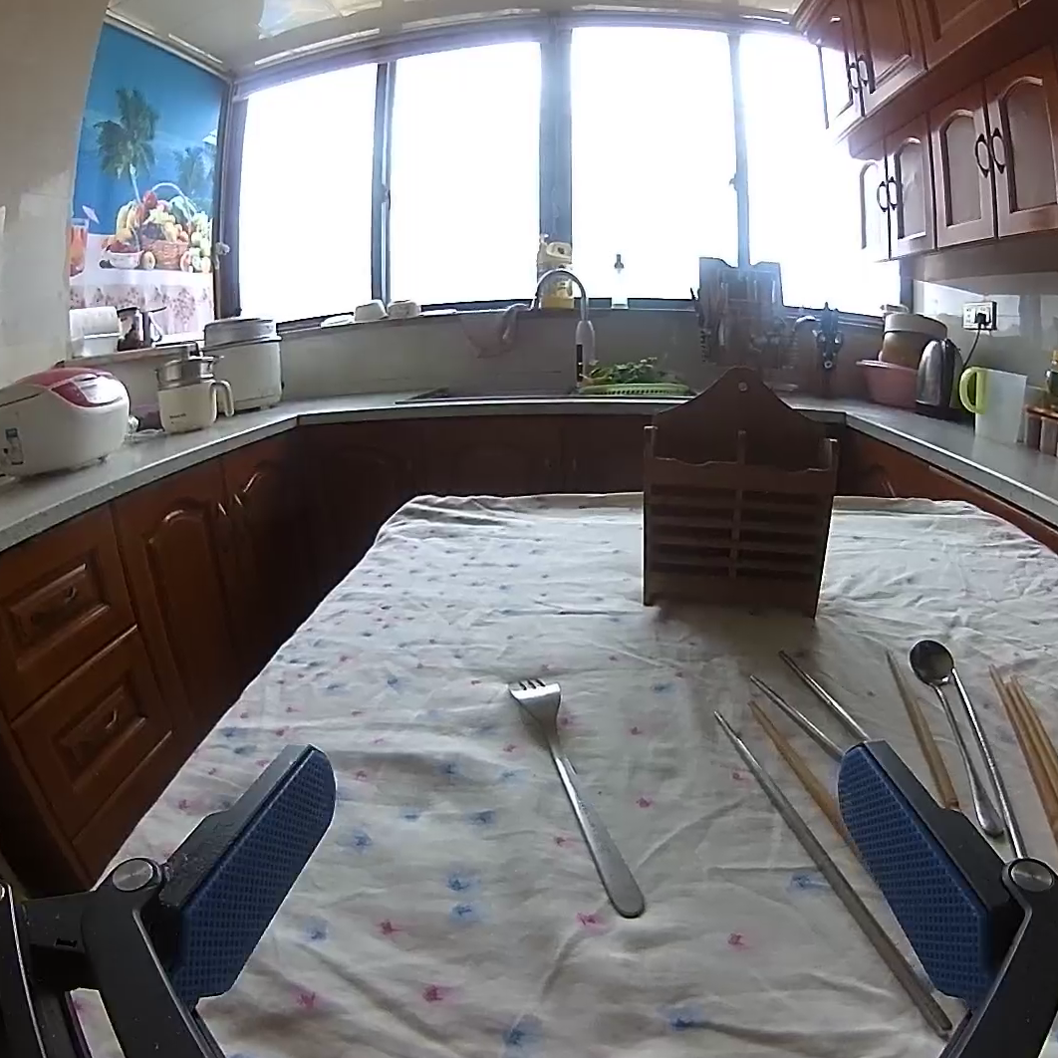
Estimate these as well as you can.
For the cloth @ (447, 1020) versus the fork @ (541, 700), closer to the camera is the cloth.
The breadth of the wooden utensil holder @ (740, 475) is about 143 millimeters.
The straight-line distance between the cloth @ (447, 1020) and the wooden chopstick @ (912, 709) is 306 millimeters.
